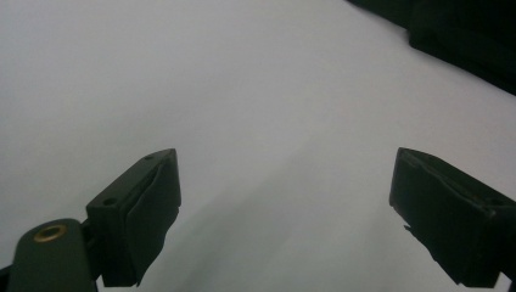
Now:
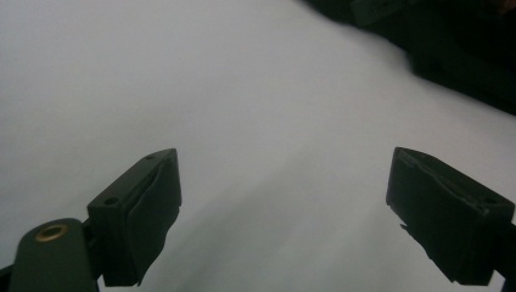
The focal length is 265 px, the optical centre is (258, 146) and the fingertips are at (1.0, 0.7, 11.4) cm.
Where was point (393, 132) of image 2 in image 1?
[396, 127]
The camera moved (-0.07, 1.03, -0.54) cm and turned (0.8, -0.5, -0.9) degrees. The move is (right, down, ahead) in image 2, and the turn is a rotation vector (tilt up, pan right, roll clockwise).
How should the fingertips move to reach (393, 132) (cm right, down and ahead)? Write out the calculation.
Same point in image 1: (396, 127)
Lens distortion: small
Without the rotation = (396, 127) rotated by (-0.8, 0.5, 0.9) degrees = (399, 133)
Shift in x = 399 - 393 = 6 px, too small to triangulate
Depth by eye ≈ 17.7 cm
Right of the camera = (x - centre x) × depth / focal length = (393 - 258) × 17.7 / 265 = 9.0 cm
Down from the camera = (y - centre y) × depth / focal length = (132 - 146) × 17.7 / 265 = -0.9 cm
From the fingertips = (right, down, depth) - fingertips = (9.0, -0.9, 17.7) - (1.0, 0.7, 11.4) = (8.0, -1.6, 6.3) cm
Between the fingers? no
